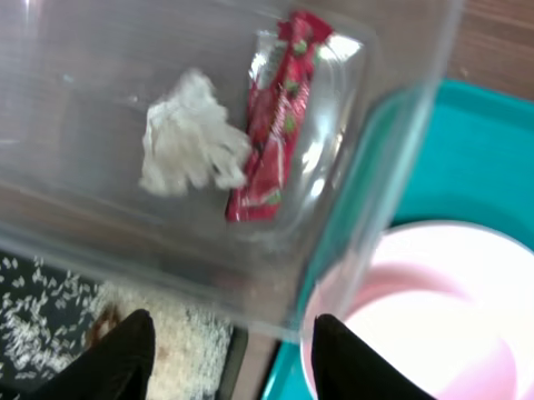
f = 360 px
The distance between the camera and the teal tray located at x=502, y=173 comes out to 25.0 centimetres.
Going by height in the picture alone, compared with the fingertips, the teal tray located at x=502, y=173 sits higher.
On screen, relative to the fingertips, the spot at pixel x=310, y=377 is lower.
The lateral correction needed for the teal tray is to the right.
